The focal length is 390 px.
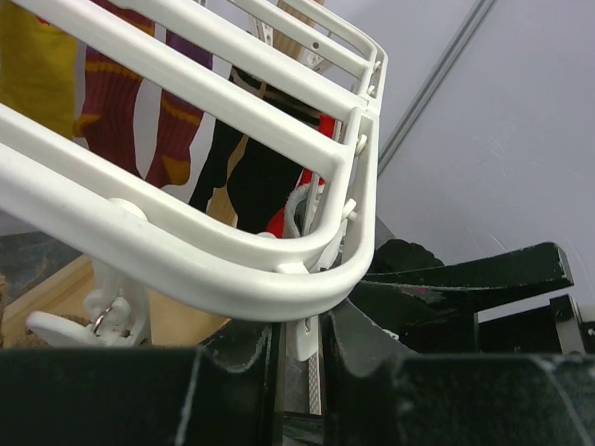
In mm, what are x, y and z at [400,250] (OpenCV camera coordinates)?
(219, 59, 827)

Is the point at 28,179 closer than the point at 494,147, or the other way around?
the point at 28,179

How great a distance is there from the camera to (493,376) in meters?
0.032

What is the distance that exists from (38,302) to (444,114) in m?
0.881

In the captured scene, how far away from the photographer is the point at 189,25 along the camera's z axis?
222 mm

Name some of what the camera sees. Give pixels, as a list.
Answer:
- white clip peg (310, 339)

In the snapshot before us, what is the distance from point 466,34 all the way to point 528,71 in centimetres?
16.5

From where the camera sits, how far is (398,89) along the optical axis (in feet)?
2.944

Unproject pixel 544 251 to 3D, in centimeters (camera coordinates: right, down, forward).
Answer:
(11.1, 1.3, 17.1)

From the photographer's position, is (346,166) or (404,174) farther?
(404,174)

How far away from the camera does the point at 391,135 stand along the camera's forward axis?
101.7cm

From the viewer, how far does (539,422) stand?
0.098 ft

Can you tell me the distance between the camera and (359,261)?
0.112 meters

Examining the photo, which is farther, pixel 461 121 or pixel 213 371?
pixel 461 121

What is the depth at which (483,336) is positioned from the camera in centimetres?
19.9

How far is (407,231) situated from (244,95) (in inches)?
37.43

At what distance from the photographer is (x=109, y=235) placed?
0.089 m

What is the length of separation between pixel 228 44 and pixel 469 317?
0.645 feet
